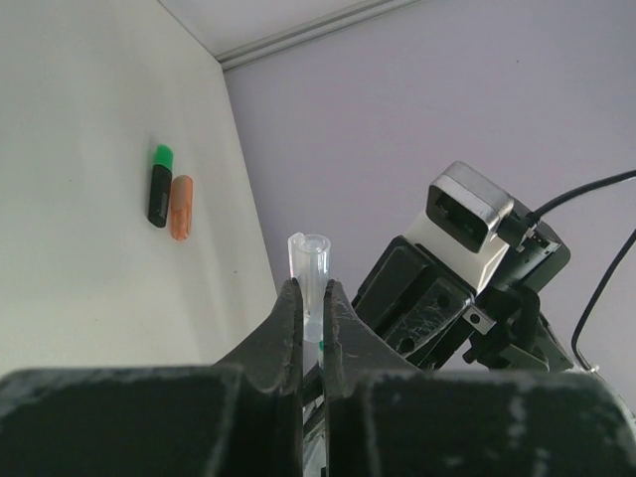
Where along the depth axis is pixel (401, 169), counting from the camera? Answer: 0.841 m
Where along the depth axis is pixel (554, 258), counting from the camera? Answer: 0.311 m
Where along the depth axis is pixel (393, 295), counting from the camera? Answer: 0.254 m
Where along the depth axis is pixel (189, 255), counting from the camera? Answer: 0.531 m
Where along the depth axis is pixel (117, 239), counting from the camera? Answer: 0.407 m
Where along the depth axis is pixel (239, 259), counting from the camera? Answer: 0.690 m
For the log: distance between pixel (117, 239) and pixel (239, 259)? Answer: 0.293 m
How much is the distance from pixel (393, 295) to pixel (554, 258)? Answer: 0.142 m
